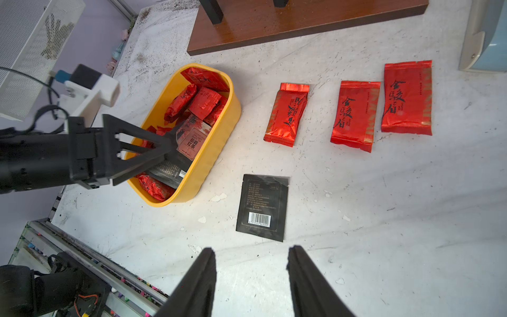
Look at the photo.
Looking at the image, how far left or right of the fingertips is the black tea bag near (264, 190)?
22 millimeters to the right, roughly.
Before grasping the red sachet near (407, 77), what lateral and vertical alignment move is needed?
It needs 223 millimeters to the right and 67 millimeters up.
Along the approach direction, how far must the gripper still advance to reach the red-and-black tea bag near (291, 100)?
Still 249 millimeters.
Right or left: which way to slide the gripper toward the red-and-black tea bag near (291, 100)?
From what I can see, right.
